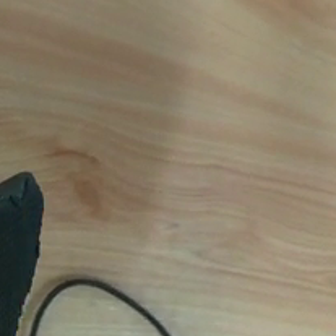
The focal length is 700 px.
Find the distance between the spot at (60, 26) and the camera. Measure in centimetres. around 21.1 centimetres
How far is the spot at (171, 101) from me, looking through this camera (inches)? around 8.8 inches
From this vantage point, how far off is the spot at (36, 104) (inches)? around 8.3 inches
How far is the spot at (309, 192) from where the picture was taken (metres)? around 0.240 metres
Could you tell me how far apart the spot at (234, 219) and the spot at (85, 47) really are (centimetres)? around 7.3 centimetres
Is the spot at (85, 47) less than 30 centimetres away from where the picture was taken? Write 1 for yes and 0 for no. 1
